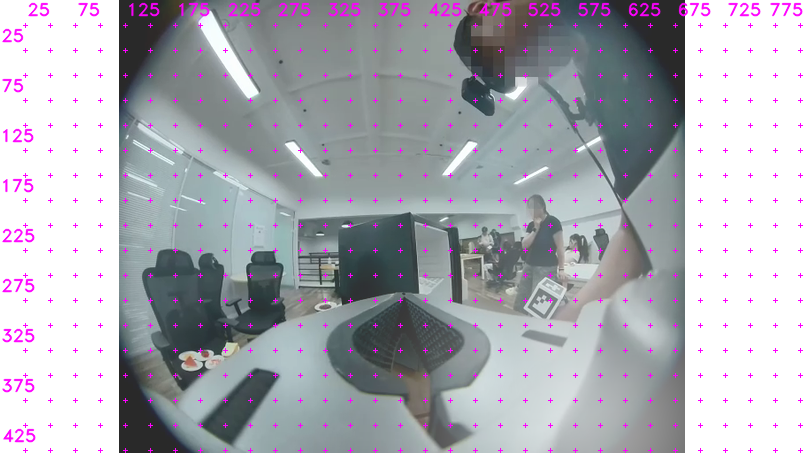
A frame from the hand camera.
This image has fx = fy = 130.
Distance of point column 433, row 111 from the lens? around 2.1 m
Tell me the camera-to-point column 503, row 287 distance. around 2.5 m
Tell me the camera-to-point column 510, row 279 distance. around 2.3 m
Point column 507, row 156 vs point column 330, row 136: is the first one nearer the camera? nope
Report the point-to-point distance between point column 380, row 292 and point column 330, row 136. around 3.6 m
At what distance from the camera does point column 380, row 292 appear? around 0.4 m
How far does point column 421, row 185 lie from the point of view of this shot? around 4.0 m
